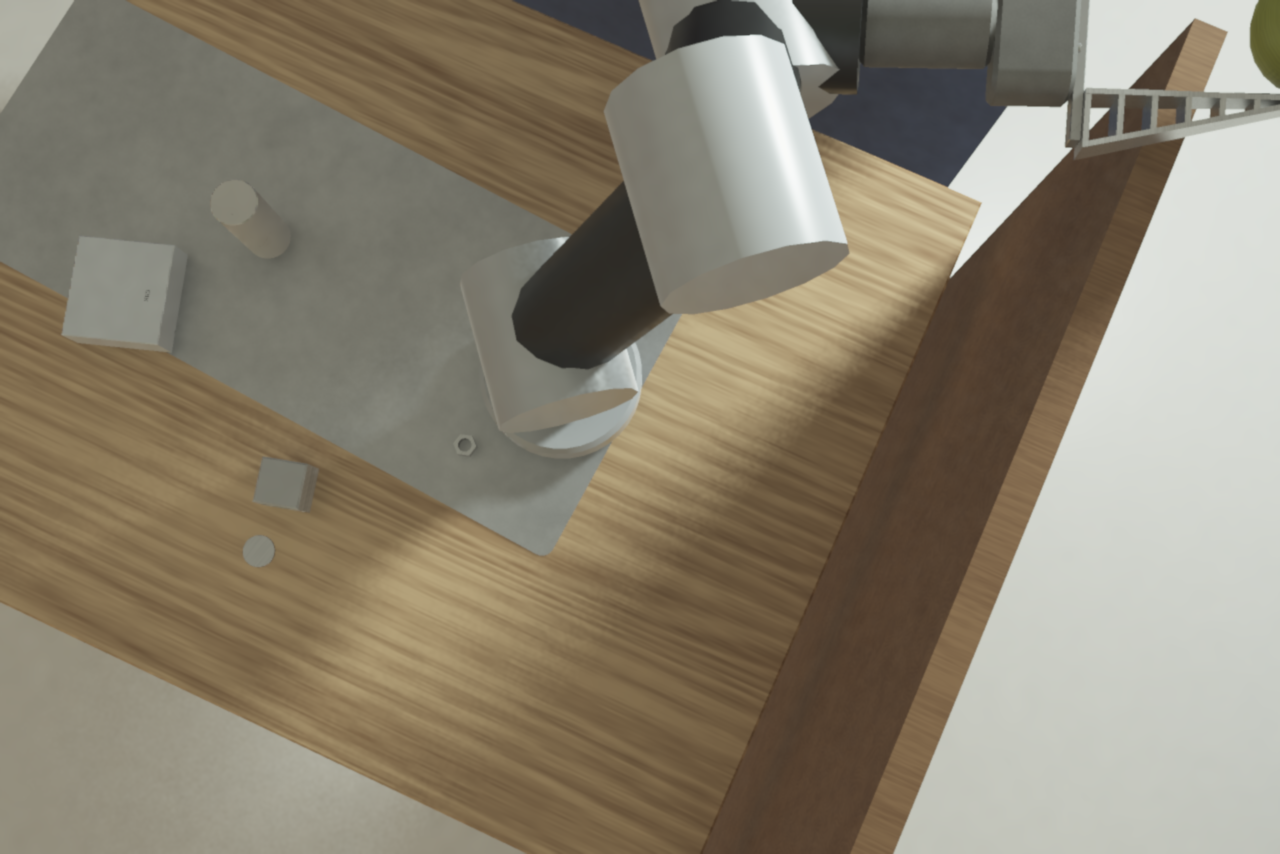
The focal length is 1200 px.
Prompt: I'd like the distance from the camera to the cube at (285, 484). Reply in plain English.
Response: It's about 92.3 cm away.

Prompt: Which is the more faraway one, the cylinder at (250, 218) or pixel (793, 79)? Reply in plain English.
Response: The cylinder at (250, 218), I'd say.

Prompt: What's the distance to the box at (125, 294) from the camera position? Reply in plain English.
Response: 95.0 cm, roughly.

